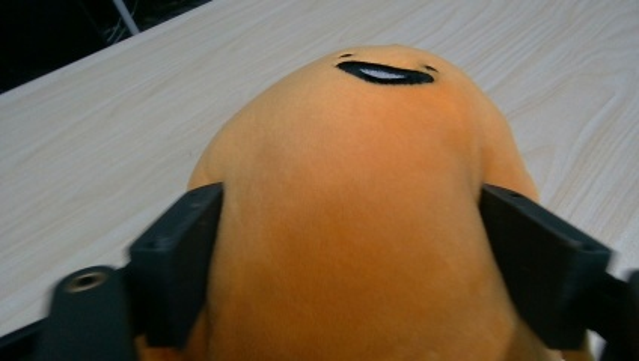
Guess how far the surface at column 550, row 136 is from the lens. -> That's 19.7 centimeters.
Looking at this photo, what's the depth of the surface at column 103, row 57? -> 32.1 centimeters or so.
Please identify which of the surface at column 131, row 42 and the surface at column 439, row 346 is nearest the camera. -> Going with the surface at column 439, row 346.
does the surface at column 537, row 274 exceed 10 centimeters in distance from the camera
Answer yes or no. -> No.
Which has the lower depth value, the surface at column 508, row 322 or the surface at column 45, row 106? -> It looks like the surface at column 508, row 322 is nearer.
